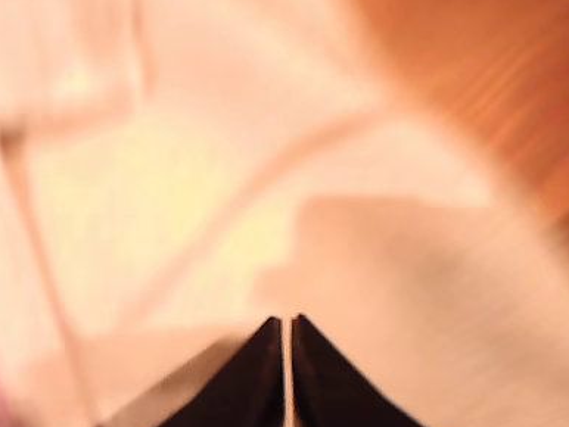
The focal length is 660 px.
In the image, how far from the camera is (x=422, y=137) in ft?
0.58

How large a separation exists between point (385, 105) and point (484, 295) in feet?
0.18

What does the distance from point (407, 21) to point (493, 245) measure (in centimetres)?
6.6

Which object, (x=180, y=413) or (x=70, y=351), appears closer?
(x=180, y=413)

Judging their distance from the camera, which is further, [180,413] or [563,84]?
[563,84]

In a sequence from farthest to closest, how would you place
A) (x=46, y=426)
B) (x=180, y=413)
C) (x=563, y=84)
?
(x=563, y=84), (x=46, y=426), (x=180, y=413)

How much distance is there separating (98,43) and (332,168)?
0.07m

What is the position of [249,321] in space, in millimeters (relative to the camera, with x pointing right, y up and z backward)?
(-8, -26, -159)

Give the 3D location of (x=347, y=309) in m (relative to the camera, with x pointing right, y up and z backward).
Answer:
(0.015, -0.023, -0.162)

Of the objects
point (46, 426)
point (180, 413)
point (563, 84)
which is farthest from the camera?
point (563, 84)

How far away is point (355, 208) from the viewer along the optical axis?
0.553ft

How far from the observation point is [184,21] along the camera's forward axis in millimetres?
173

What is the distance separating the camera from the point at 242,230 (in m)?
0.16

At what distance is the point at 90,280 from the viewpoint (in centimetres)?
15.7

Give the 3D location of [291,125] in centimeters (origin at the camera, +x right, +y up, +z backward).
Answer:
(0.2, 2.3, -17.1)

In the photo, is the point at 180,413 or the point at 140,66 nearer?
the point at 180,413

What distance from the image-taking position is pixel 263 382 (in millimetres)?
103

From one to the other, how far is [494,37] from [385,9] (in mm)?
32

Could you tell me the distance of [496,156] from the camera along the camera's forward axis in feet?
0.60

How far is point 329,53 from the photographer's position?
17.8 cm

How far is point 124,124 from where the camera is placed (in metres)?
0.17

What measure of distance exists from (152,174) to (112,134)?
14mm

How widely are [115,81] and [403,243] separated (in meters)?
0.08
